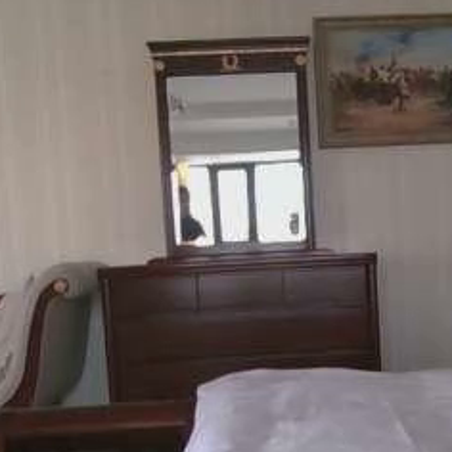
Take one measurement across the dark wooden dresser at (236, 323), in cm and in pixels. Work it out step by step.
Actual size ≈ 114.1 cm
Opposite edges: (106, 334), (377, 313)
Size in pixels = √((377 - 106)² + (334 - 313)²) = 272 px
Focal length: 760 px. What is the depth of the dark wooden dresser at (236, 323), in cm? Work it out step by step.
Distance = focal length × actual size / size in pixels = 760 × 114.1 / 272 = 318.8 cm
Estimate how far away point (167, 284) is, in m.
3.156
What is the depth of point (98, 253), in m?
3.569
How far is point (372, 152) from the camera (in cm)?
364.2
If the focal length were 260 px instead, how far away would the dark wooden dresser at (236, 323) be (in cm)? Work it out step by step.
Distance = focal length × actual size / size in pixels = 260 × 114.1 / 272 = 109.1 cm
